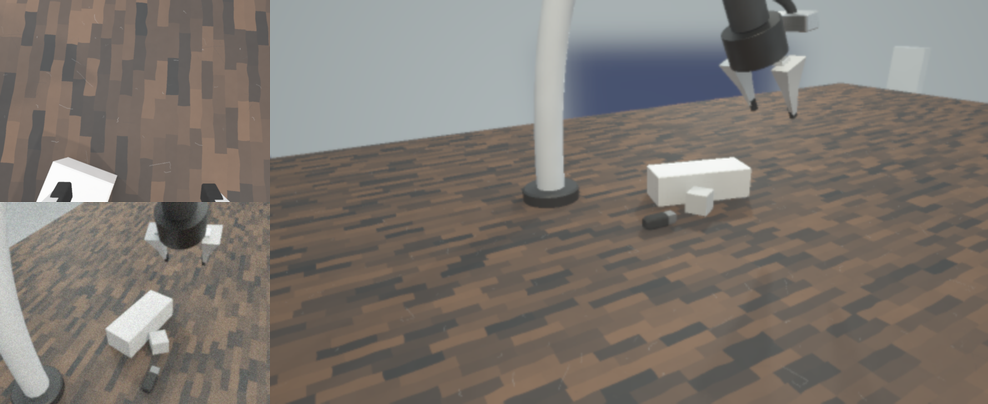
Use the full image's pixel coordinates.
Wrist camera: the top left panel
1. Tell me how far into the scene the spot at (202,92) sits, measured from the camera. Report lengths in cm.
25.7 cm
2. For this image, determine the depth of the spot at (24,136). Report lengths in cm.
24.4 cm
3. Compute the depth of the spot at (113,43) in camera coordinates. Report lengths in cm.
26.7 cm
